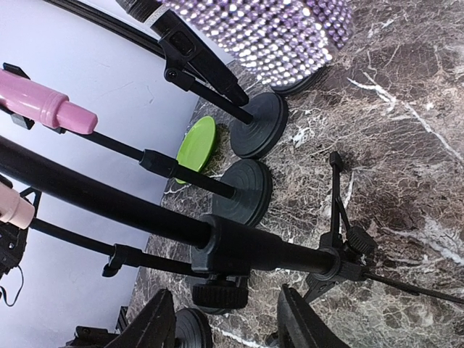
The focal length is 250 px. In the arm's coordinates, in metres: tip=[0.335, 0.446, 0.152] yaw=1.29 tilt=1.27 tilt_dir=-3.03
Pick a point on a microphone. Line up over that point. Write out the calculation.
Microphone: pixel (32, 101)
Spot straight below the gripper: (226, 300)
Error right in the picture: about -0.093 m
Error up in the picture: about 0.132 m
Picture right, in the arm's axes = (cos(yaw), sin(yaw)) = (cos(1.29), sin(1.29)) = (0.277, 0.961)
Picture up, in the arm's axes = (-sin(yaw), cos(yaw)) = (-0.961, 0.277)
Move = error right * picture right + error up * picture up = -0.093 * (0.277, 0.961) + 0.132 * (-0.961, 0.277) = (-0.153, -0.053) m
Target = tip + move = (0.335, 0.446) + (-0.153, -0.053) = (0.182, 0.393) m
Length of the move = sqrt((-0.153)^2 + (-0.053)^2) = 0.162 m
Lined up already (within 0.02 m)? 0.162 >= 0.02, so no
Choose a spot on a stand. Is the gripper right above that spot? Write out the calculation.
Stand: pixel (258, 126)
Spot straight below the gripper: (226, 300)
Error right in the picture: about -0.070 m (as if seen from straight overhead; perspective puts the point's pixel right of the landing spot)
Error up in the picture: about 0.244 m
Picture right, in the arm's axes = (cos(yaw), sin(yaw)) = (cos(1.29), sin(1.29)) = (0.277, 0.961)
Picture up, in the arm's axes = (-sin(yaw), cos(yaw)) = (-0.961, 0.277)
Move = error right * picture right + error up * picture up = -0.070 * (0.277, 0.961) + 0.244 * (-0.961, 0.277) = (-0.254, 0.000) m
Target = tip + move = (0.335, 0.446) + (-0.254, 0.000) = (0.081, 0.446) m
Length of the move = sqrt((-0.254)^2 + 0.000^2) = 0.254 m
Lined up (within 0.02 m)? 0.254 >= 0.02, so no
